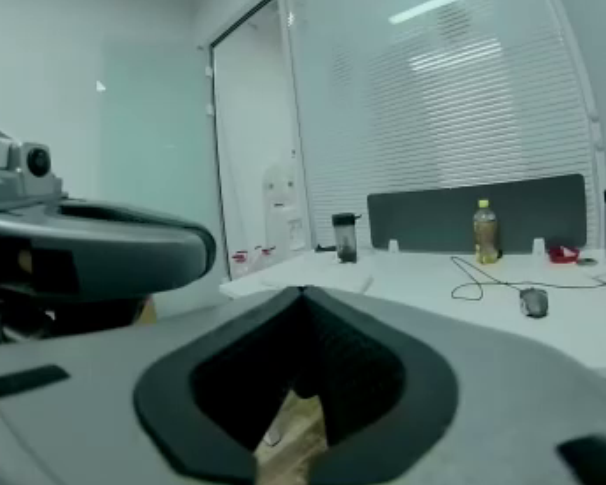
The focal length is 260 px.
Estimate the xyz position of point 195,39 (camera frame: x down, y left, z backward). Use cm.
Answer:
(-171.3, 97.3, -174.8)

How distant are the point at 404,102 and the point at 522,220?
0.633 meters

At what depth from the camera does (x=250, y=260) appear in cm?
237.5

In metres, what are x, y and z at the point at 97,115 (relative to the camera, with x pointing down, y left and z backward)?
(-0.771, 1.428, -1.382)

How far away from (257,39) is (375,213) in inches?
71.61

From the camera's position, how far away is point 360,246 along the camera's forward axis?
124.1 centimetres

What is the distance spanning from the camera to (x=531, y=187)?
0.702 m

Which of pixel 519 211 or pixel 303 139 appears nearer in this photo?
pixel 519 211

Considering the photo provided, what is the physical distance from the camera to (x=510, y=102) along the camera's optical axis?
2.249 feet

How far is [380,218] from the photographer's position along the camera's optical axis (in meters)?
1.109

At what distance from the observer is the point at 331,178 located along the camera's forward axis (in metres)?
1.269

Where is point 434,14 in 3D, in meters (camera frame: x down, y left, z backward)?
(-0.866, -0.551, -0.727)

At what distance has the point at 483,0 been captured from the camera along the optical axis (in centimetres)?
59.1

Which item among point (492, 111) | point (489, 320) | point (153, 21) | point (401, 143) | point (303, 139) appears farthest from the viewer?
point (153, 21)

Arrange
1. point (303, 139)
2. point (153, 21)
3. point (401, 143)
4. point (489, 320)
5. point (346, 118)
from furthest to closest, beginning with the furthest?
point (153, 21) > point (303, 139) > point (346, 118) > point (401, 143) > point (489, 320)

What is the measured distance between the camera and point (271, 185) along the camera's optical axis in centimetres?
244.9

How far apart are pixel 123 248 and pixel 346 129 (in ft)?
3.951

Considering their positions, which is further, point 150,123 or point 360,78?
point 150,123

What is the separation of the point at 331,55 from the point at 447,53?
0.581m

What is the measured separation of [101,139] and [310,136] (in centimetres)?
143.0

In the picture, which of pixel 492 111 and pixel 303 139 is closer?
pixel 492 111

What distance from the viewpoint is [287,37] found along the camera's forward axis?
1.202 metres

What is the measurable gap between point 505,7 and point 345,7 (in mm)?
757
